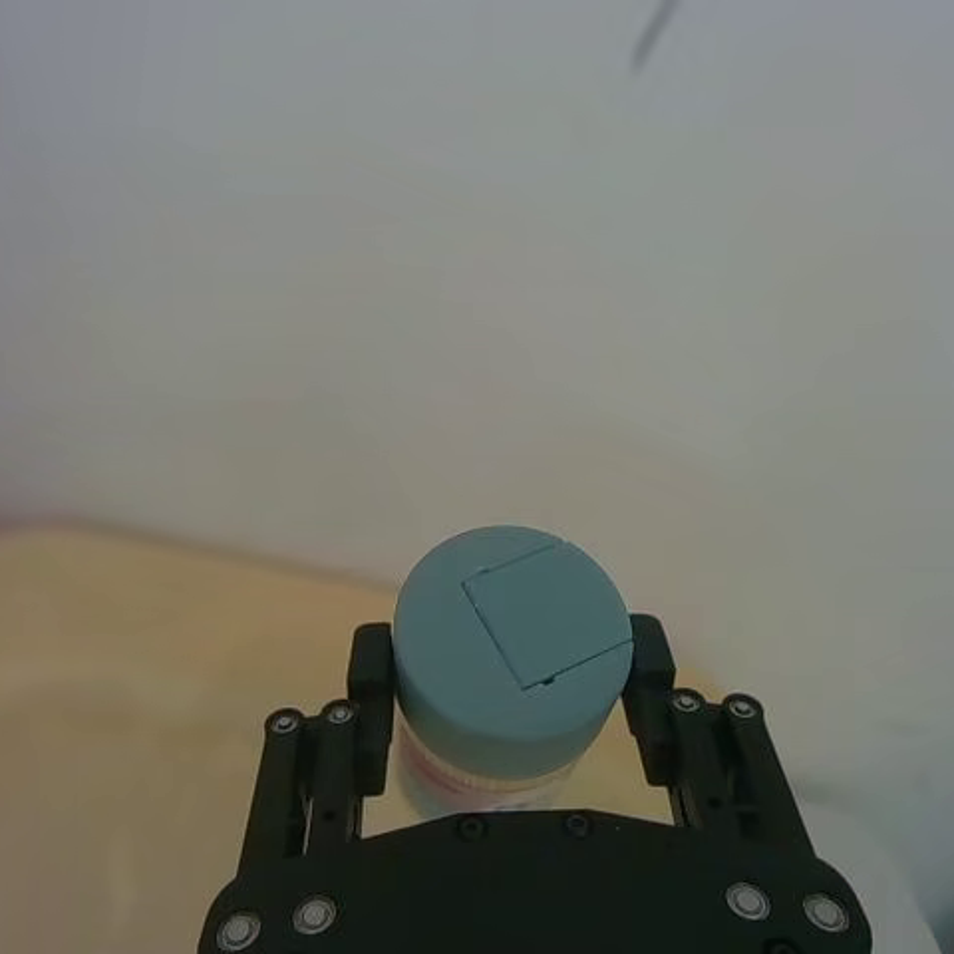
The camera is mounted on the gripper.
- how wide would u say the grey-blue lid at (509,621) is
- about 0.046 m
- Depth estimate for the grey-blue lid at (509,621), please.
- about 0.155 m
